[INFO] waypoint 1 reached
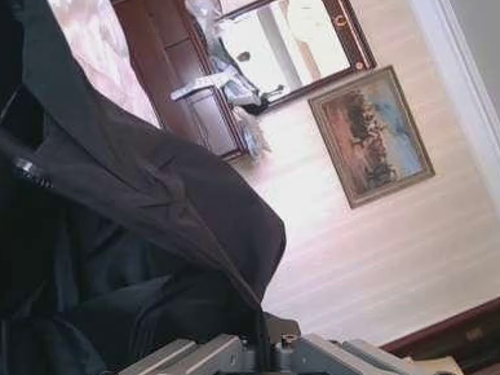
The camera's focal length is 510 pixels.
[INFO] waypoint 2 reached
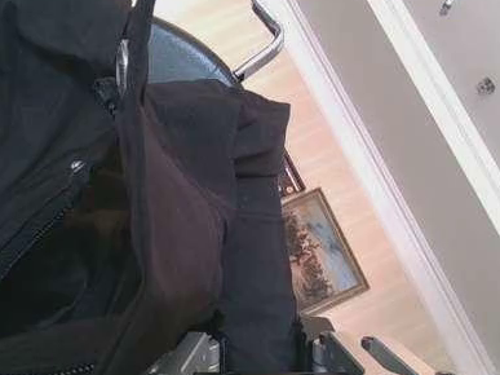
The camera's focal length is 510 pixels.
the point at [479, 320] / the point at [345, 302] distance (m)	0.9
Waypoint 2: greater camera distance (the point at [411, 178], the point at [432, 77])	point at [411, 178]
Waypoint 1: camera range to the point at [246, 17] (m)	3.5
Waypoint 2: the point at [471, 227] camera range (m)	3.0
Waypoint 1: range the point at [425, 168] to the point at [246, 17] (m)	1.6
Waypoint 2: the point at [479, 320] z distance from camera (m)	3.5
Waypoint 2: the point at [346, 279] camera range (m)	3.6
